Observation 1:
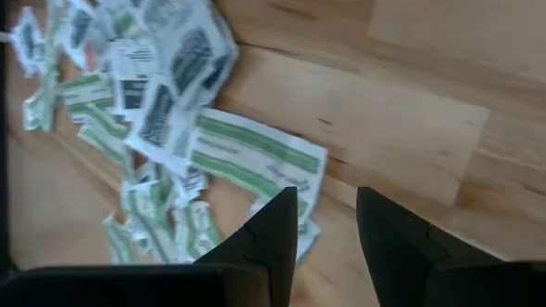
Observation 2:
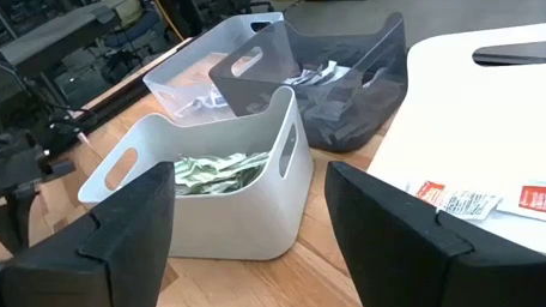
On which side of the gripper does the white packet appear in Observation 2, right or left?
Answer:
right
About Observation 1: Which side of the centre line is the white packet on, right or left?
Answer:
left
